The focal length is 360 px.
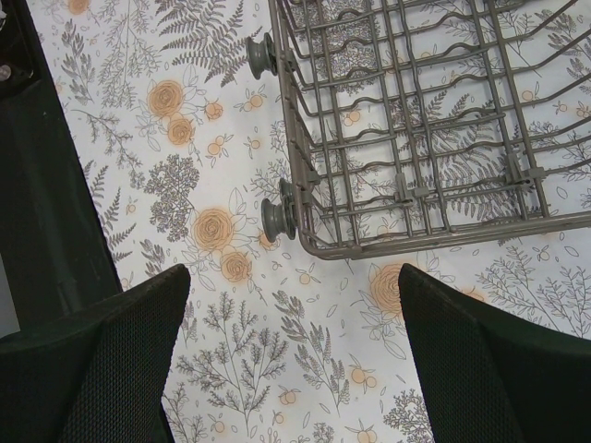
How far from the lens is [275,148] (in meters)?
0.333

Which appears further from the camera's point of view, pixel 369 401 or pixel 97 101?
pixel 97 101

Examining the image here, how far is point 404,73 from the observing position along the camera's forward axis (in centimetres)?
31.3

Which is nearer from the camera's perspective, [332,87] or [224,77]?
[332,87]

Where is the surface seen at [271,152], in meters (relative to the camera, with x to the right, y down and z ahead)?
(-0.023, -0.067, 0.334)

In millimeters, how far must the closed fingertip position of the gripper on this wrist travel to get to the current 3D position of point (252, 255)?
180

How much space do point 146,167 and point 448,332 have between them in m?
0.336

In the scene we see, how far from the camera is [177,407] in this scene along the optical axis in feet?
1.059

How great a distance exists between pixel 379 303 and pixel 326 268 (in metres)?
0.052

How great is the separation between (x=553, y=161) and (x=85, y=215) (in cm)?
42.9

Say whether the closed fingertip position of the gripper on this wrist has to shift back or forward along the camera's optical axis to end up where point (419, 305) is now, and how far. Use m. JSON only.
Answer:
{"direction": "back", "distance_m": 0.028}

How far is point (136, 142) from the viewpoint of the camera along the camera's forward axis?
368 millimetres

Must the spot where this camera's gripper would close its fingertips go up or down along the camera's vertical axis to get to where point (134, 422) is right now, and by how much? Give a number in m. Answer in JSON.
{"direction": "down", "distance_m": 0.035}

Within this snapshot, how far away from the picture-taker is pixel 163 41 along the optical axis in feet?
1.235

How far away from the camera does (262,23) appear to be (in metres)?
0.353

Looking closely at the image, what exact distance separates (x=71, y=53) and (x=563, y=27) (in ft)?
1.584

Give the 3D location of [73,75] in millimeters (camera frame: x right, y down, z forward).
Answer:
(-247, -167, 397)

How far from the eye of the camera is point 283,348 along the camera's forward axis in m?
0.309

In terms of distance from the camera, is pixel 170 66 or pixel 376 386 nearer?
pixel 376 386

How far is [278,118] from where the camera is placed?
33.7cm

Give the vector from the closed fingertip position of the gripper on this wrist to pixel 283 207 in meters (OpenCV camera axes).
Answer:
(-0.006, -0.030, 0.073)

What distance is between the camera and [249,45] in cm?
25.0

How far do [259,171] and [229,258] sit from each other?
0.085 meters

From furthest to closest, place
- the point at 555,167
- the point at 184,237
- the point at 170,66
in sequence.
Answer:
the point at 170,66, the point at 184,237, the point at 555,167

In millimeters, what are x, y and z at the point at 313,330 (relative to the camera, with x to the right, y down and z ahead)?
(15, 89, 305)

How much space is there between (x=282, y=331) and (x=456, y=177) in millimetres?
194

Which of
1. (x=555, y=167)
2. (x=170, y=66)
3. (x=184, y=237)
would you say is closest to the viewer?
(x=555, y=167)
